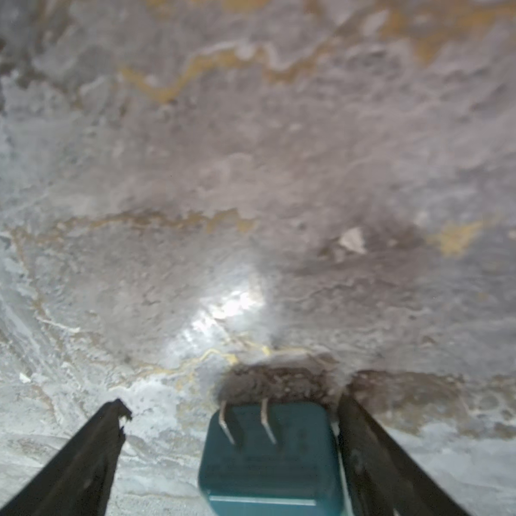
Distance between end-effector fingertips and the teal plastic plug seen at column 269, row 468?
Approximately 1.6 cm.
